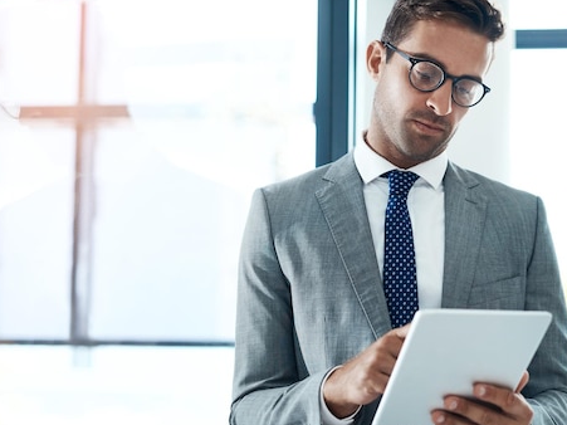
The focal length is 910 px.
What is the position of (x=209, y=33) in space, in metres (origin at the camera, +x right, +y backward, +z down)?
(-0.15, -1.91, -0.37)

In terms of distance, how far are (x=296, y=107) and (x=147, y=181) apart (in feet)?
1.89

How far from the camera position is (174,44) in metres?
1.79

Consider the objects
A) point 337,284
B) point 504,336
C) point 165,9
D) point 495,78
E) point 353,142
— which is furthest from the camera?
point 495,78

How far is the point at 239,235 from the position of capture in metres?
1.97

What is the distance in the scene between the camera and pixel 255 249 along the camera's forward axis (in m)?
1.52

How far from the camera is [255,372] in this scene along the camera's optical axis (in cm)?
147

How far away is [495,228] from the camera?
5.04 ft

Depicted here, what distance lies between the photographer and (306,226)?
153cm

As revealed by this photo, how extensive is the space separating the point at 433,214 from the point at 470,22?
350 millimetres

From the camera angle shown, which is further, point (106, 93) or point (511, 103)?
point (511, 103)

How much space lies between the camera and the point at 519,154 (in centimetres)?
342

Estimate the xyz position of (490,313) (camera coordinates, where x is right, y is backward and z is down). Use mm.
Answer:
(253, -1099, 124)

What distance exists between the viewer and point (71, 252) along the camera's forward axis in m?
1.47

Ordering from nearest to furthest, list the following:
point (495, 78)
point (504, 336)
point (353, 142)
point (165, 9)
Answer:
point (504, 336), point (165, 9), point (353, 142), point (495, 78)

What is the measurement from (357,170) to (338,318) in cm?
29

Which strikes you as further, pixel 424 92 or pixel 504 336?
pixel 424 92

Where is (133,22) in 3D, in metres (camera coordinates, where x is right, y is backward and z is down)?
(-0.27, -1.68, -0.35)

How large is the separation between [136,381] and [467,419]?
2.26 feet

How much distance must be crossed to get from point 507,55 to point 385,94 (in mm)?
1780

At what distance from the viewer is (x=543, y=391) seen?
1.49 metres

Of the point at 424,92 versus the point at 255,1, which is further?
the point at 255,1

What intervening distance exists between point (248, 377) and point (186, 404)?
14.4 inches
